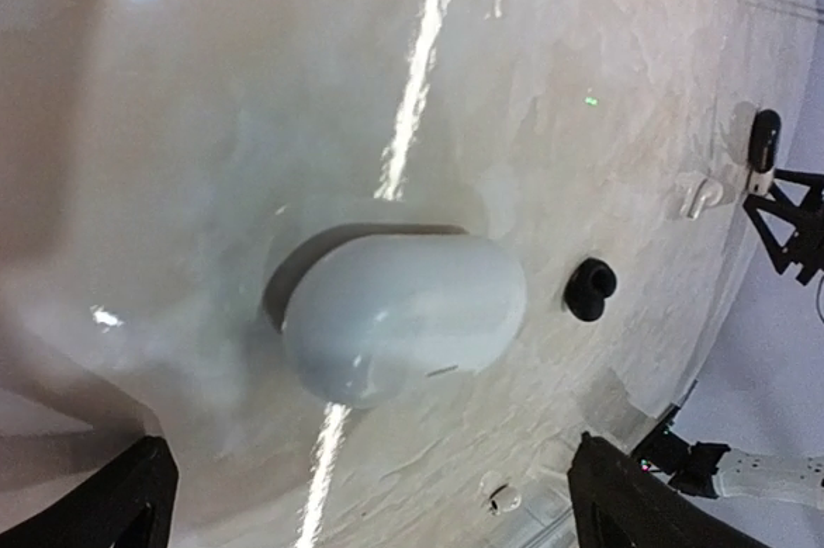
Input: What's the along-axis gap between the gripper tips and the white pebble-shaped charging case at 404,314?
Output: approximately 13 mm
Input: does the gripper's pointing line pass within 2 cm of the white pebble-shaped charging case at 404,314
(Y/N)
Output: N
